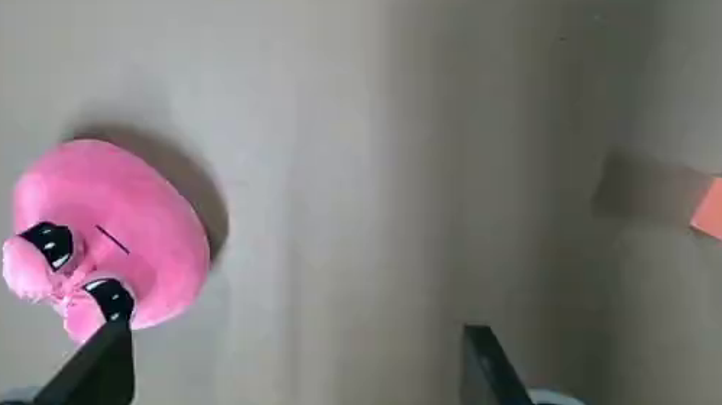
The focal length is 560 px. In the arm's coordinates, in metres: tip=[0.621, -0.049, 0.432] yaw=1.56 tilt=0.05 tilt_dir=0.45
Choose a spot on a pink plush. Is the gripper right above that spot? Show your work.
Pink plush: at (128, 229)
Where the gripper would land: (320, 127)
Error right in the image ≈ -0.164 m
Error up in the image ≈ -0.073 m
Image right, in the arm's axes = (cos(yaw), sin(yaw)) = (cos(1.56), sin(1.56)) = (0.011, 1.000)
Image up, in the arm's axes = (-sin(yaw), cos(yaw)) = (-1.000, 0.011)
Move = error right × image right + error up × image up = -0.164 × (0.011, 1.000) + (-0.073) × (-1.000, 0.011) = (0.071, -0.165) m
Goal = tip + move = (0.621, -0.049) + (0.071, -0.165) = (0.692, -0.214) m
Distance to move = √(0.071² + (-0.165)²) = 0.180 m
Lined up (within 0.02 m)? 0.180 ≥ 0.02, so no
